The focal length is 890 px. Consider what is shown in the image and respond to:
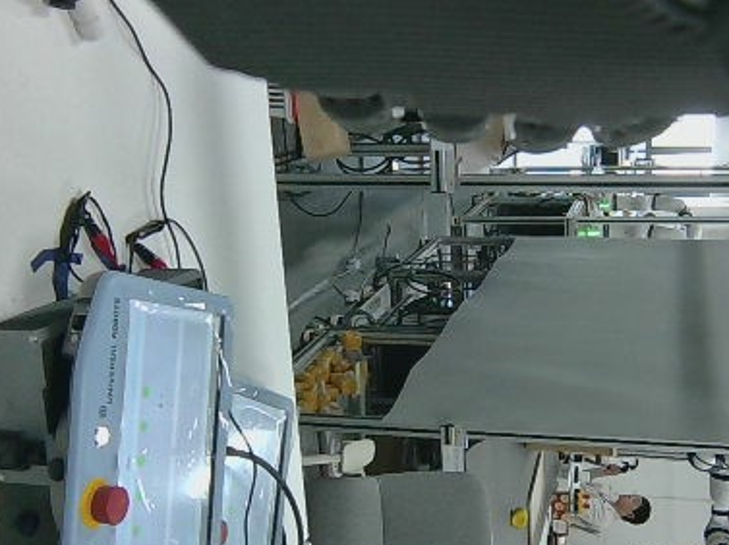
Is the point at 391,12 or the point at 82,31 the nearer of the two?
the point at 391,12

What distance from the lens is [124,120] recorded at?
896 millimetres

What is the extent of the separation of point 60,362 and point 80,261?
0.492 feet

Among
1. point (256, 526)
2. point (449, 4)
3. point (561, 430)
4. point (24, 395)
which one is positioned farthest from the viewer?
point (561, 430)

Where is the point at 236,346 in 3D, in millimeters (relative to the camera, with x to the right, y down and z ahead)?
(-150, 89, 1075)

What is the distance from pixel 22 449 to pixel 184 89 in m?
0.477

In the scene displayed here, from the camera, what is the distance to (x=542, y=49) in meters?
0.090

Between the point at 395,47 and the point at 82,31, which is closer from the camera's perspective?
the point at 395,47

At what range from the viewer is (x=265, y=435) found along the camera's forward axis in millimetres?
1027

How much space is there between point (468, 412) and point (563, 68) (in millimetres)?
1956

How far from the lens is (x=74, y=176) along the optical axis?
0.815 m

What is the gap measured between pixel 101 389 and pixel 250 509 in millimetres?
350

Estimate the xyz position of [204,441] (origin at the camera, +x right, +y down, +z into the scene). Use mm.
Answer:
(-145, 155, 824)

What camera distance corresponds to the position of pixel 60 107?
31.50 inches

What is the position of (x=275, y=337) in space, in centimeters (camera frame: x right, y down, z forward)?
(-11.8, 8.8, 121.3)

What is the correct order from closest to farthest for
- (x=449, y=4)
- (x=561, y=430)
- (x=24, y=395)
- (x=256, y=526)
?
(x=449, y=4)
(x=24, y=395)
(x=256, y=526)
(x=561, y=430)

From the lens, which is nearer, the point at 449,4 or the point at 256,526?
the point at 449,4

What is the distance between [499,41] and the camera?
90mm

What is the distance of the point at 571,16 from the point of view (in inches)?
3.32

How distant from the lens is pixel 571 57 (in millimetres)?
91

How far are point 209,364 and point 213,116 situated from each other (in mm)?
365

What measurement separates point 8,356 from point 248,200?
52.7 cm

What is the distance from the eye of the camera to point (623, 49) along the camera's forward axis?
0.088 metres
